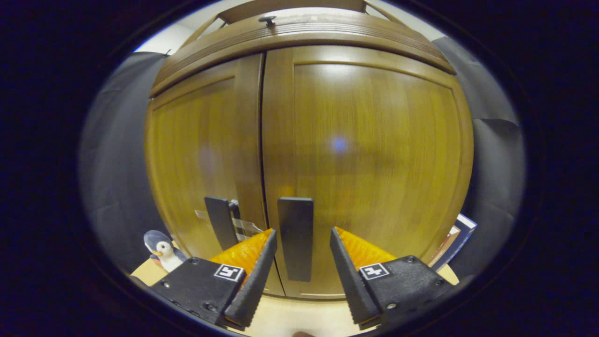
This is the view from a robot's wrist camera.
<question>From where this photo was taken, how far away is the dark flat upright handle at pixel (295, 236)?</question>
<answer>131 mm</answer>
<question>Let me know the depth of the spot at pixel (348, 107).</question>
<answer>120 mm</answer>
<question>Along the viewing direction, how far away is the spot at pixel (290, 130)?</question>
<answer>133 mm</answer>
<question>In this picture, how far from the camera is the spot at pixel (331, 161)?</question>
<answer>134 mm</answer>
